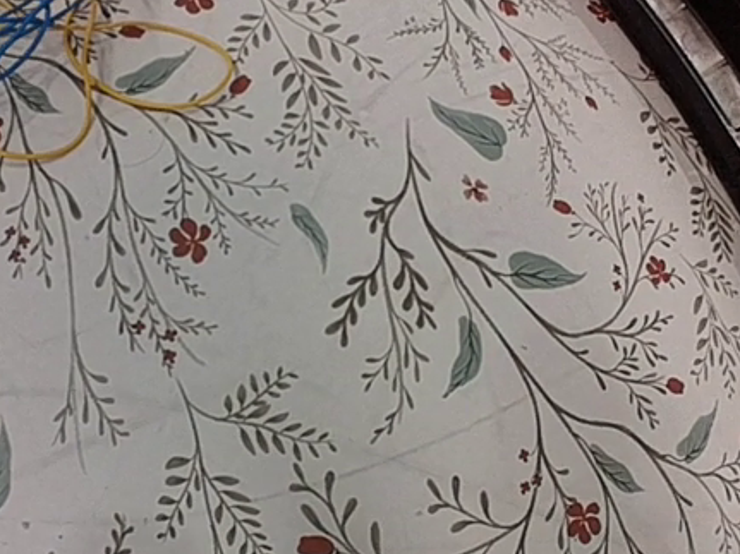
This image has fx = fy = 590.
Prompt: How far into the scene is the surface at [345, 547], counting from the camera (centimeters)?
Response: 16.1 cm

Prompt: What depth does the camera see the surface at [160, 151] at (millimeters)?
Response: 185 mm

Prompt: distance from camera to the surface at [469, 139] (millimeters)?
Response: 218 mm

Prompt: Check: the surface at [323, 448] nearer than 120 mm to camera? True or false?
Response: False

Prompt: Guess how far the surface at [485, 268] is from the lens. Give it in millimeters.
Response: 202 mm

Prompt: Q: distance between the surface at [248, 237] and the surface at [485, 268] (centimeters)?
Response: 8.1 cm

